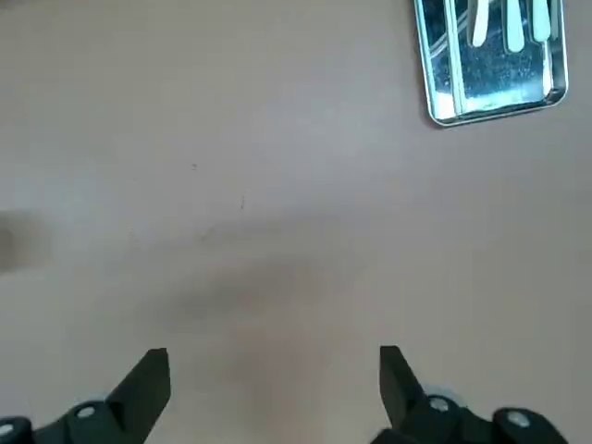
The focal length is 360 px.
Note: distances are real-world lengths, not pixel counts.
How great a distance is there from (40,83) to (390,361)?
67.2 centimetres

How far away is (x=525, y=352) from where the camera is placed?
1.959 feet

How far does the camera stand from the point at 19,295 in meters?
0.602

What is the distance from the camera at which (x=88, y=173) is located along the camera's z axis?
0.575 m

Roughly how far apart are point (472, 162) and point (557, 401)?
43.7 cm

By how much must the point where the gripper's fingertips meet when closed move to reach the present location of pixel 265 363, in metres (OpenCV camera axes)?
(-0.045, 0.185, 0.453)

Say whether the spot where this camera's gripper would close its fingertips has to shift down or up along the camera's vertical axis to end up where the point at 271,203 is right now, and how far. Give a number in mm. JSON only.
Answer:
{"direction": "up", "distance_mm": 88}

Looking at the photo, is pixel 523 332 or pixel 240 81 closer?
pixel 240 81

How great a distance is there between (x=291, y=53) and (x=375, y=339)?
18.89 inches

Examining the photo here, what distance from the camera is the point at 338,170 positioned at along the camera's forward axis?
0.566m

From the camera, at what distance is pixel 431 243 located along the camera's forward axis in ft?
1.895

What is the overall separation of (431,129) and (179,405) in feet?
2.051

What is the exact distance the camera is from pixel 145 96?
0.558 meters

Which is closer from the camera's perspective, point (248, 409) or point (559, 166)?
point (559, 166)

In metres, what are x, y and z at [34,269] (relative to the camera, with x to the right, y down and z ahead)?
(-0.441, 0.077, 0.596)

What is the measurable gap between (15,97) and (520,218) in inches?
32.48

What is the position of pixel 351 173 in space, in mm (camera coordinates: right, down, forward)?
(85, -79, 567)

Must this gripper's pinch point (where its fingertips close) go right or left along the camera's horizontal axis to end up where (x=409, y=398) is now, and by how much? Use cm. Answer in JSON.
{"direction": "right", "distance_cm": 4.2}

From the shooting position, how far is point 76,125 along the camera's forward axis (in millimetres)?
566

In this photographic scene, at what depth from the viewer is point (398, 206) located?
1.875ft

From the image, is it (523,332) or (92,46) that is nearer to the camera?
(92,46)

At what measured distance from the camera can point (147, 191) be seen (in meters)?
0.577

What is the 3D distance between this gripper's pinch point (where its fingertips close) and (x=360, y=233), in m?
0.438

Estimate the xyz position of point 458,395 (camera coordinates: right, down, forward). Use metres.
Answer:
(0.276, 0.294, 0.608)

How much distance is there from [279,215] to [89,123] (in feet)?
1.105
